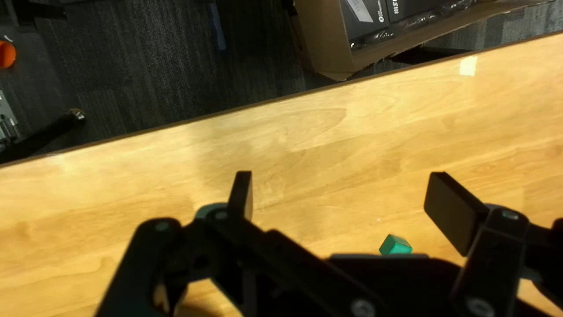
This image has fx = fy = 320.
### Find the depth of the spot at x=473, y=127. A rough figure will do.
~464 mm

### How far away does the green block @ x=396, y=245 sit from the point where this was shot? A rough figure will do.
~509 mm

### Between the green block @ x=396, y=245 and the spot at x=439, y=297, how far is it? A rough figure will do.
~460 mm

### What depth does the camera see the spot at x=439, y=297 at? A rough figure will do.
~82 mm

### Find the depth of the spot at x=509, y=247. A rough figure will do.
~92 mm

### the depth at the spot at x=70, y=283? A rough figure will do.
~452 mm

### Check whether the distance from the camera to the spot at x=281, y=55 is below 600 mm.
no

